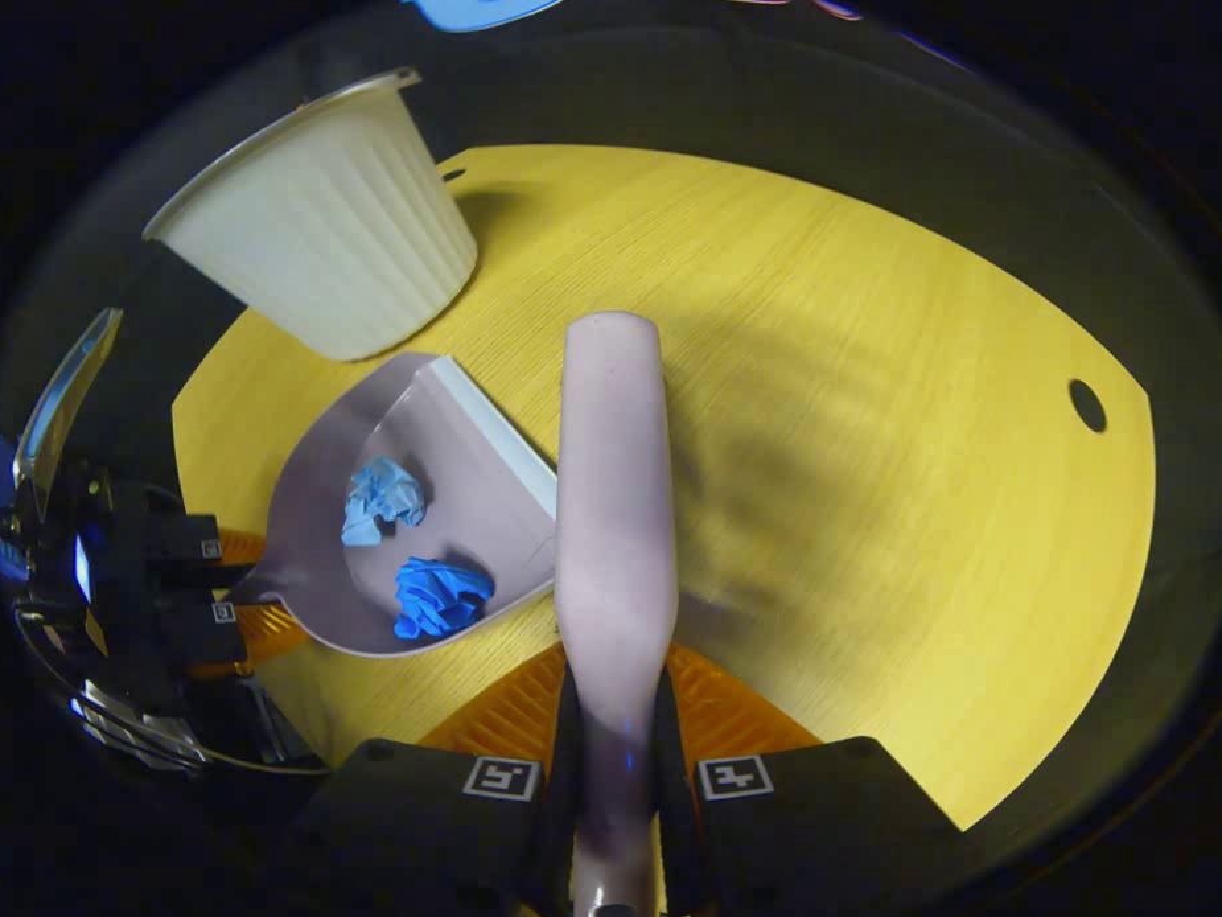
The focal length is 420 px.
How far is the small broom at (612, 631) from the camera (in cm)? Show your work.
Physical size ≈ 3.1 cm
Edge pixels: (560, 631), (673, 631)
Size in the image = 673 - 560 = 113 px
Depth = focal length * physical size / size in the image = 420 * 3.1 / 113 = 11.5 cm
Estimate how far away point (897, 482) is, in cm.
19.7
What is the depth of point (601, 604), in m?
0.107
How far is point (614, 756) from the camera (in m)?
0.094
